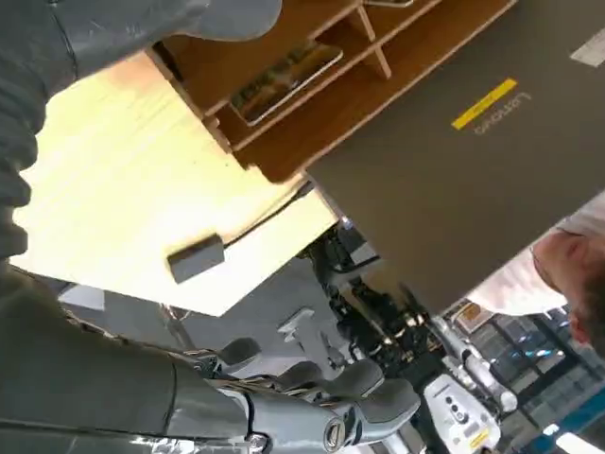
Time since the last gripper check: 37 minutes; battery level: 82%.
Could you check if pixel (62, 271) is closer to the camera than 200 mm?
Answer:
Nope
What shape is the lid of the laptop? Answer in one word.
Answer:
Rectangular
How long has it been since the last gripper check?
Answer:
37 minutes
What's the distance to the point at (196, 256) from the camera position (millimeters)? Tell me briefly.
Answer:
495 mm, roughly.
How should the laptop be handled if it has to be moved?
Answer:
Gently, supporting it by its base.
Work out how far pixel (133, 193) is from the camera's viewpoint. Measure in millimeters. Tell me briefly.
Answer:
Its depth is about 390 mm.
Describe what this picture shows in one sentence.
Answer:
Dark robotic fingers reach in beside a pale wooden table holding a wooden organizer, a small black adapter on a cable and a grey Lenovo laptop, with a person and more equipment in the background.
